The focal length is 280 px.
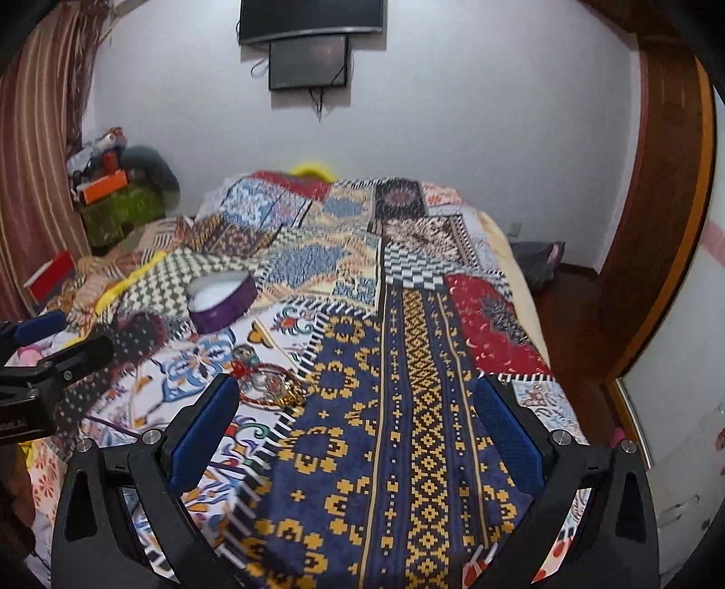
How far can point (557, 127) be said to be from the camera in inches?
41.08

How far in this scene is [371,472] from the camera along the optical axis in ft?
0.465

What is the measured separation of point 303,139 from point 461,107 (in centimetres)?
84.9

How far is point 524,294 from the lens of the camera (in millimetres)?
484

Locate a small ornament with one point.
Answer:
(268, 383)

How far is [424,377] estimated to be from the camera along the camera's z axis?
0.225 meters

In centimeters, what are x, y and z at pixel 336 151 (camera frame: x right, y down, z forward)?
(-8.7, -77.9, 132.2)

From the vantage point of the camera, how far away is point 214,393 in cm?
9.0

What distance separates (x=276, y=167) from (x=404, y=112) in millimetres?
752

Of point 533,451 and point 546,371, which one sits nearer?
point 533,451

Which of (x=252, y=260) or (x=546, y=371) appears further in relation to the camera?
(x=252, y=260)

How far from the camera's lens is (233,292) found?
319mm

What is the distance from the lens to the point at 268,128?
4.097 ft

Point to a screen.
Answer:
[311, 59]

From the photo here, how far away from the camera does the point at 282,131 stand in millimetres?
1260

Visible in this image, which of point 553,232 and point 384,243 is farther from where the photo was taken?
point 553,232

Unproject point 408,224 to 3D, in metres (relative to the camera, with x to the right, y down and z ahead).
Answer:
(0.135, -0.184, 0.666)

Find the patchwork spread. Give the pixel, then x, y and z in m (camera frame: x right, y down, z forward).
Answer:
(426, 362), at (0.069, 0.059, 0.253)

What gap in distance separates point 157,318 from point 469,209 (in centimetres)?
72.9

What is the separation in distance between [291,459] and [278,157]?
5.042 feet
